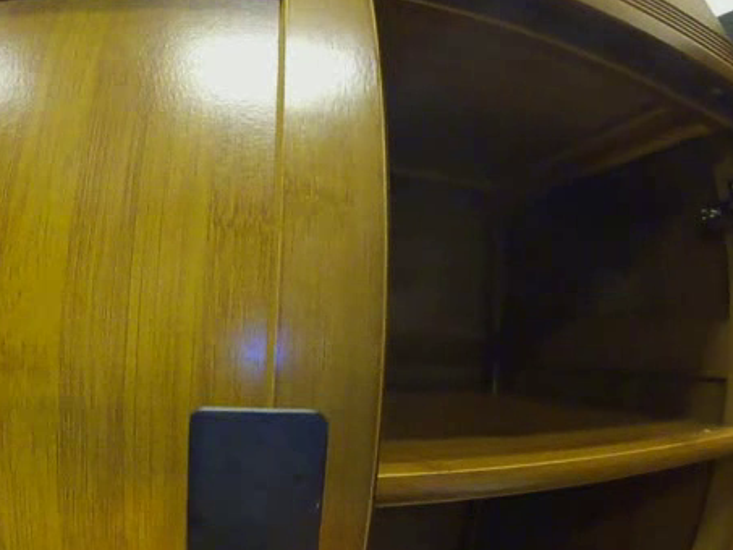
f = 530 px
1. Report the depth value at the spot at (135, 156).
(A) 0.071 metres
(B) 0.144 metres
(B) 0.144 metres
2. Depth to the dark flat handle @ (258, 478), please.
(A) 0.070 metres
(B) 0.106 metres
(B) 0.106 metres
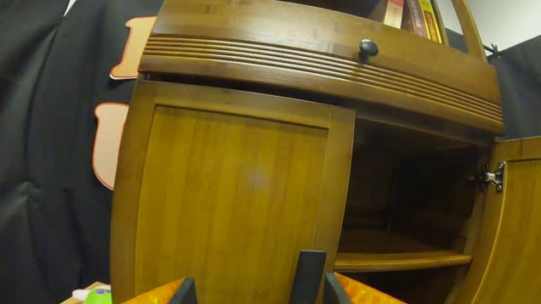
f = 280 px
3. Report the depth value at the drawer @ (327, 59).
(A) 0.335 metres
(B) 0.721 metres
(A) 0.335 metres
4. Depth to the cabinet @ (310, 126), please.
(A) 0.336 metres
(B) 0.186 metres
(A) 0.336 metres
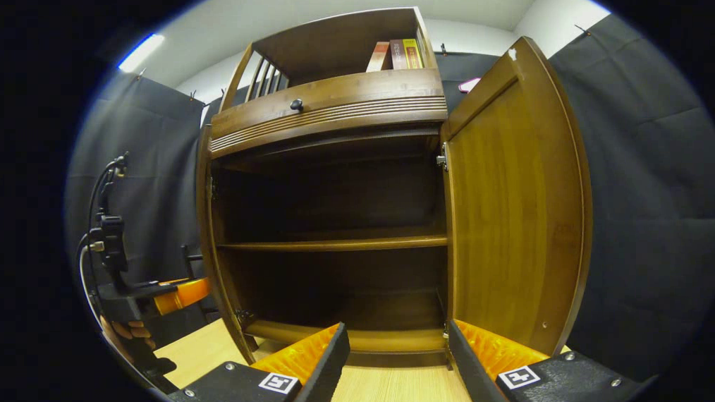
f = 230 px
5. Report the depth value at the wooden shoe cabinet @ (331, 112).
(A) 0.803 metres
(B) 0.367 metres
(B) 0.367 metres
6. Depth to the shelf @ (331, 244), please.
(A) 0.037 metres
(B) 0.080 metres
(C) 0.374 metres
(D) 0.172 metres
(C) 0.374 metres
